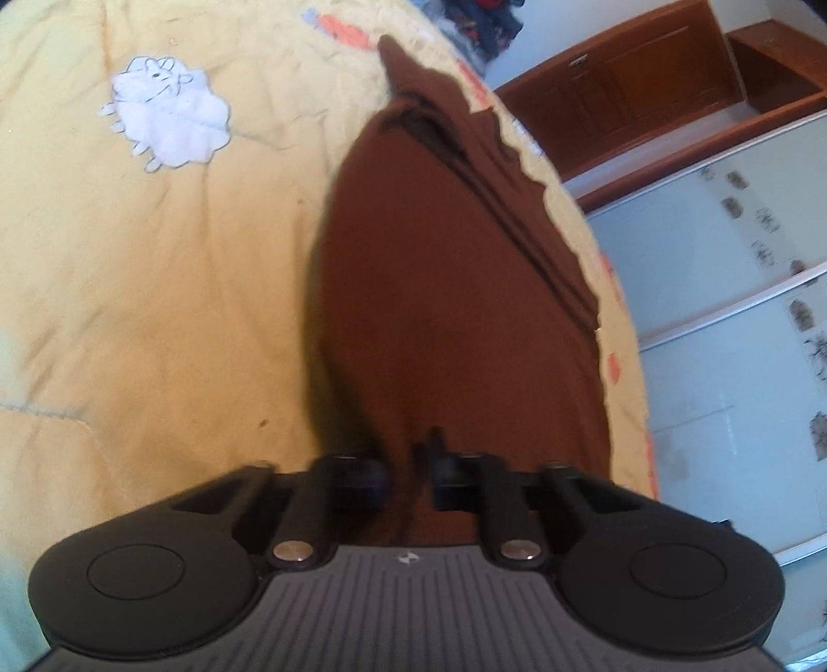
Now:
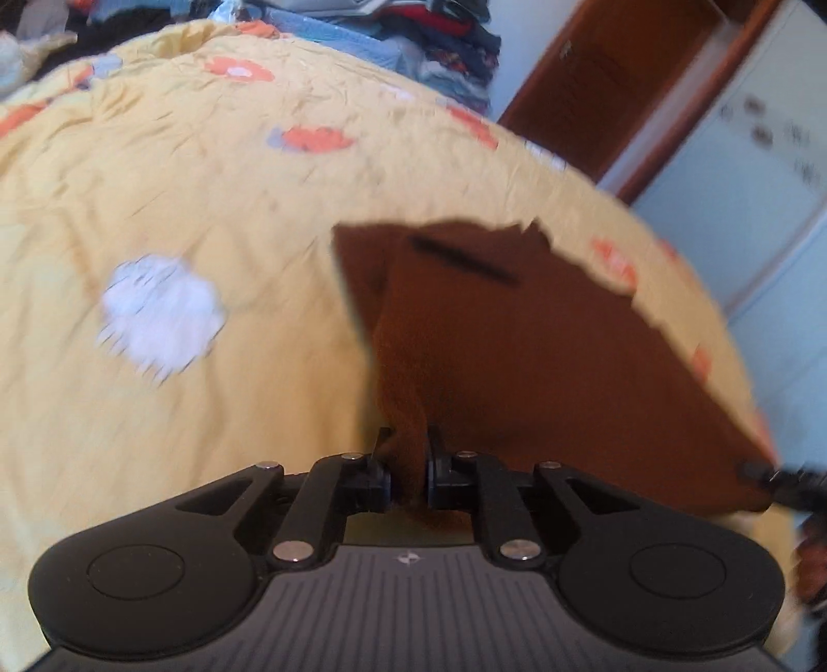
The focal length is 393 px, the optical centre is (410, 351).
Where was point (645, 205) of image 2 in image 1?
[594, 221]
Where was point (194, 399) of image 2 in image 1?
[179, 198]
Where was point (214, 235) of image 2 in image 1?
[238, 67]
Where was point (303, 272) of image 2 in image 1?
[311, 130]
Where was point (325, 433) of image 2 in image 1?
[301, 277]
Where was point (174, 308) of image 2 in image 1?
[183, 111]
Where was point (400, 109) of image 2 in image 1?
[421, 42]
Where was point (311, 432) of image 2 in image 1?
[288, 271]
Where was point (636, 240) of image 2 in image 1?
[583, 242]
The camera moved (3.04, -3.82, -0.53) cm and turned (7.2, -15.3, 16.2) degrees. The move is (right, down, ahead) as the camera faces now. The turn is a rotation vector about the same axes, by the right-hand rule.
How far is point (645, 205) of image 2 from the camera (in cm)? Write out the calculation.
Same point in image 1: (594, 221)
Lens distortion: too large to triangulate
Estimated depth ~ 139.3 cm
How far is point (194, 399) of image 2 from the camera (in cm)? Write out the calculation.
Same point in image 1: (179, 198)
Lens distortion: too large to triangulate
Estimated depth ~ 14.4 cm
